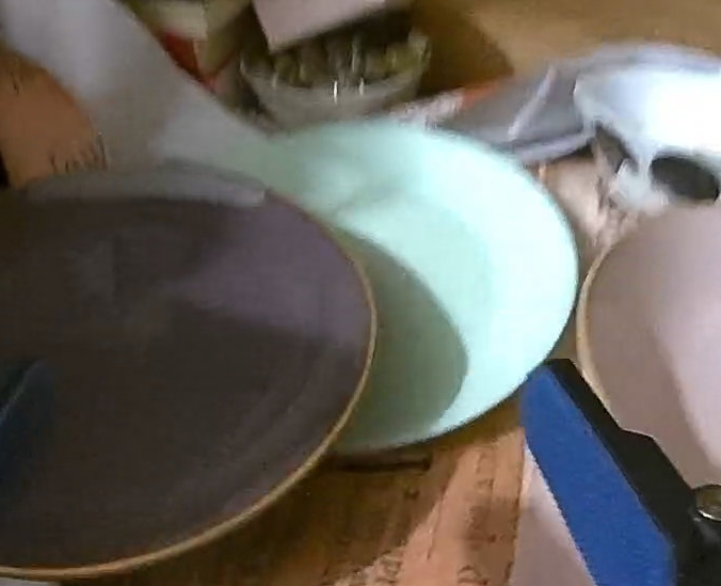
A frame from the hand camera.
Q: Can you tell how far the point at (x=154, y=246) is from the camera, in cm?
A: 26.1 centimetres
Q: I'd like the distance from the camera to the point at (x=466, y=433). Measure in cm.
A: 22.0 centimetres
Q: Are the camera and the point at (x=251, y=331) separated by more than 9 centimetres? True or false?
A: true
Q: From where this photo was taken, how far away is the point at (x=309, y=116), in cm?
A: 33.5 centimetres
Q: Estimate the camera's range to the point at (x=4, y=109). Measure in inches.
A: 11.8 inches
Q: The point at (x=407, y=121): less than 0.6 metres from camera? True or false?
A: true
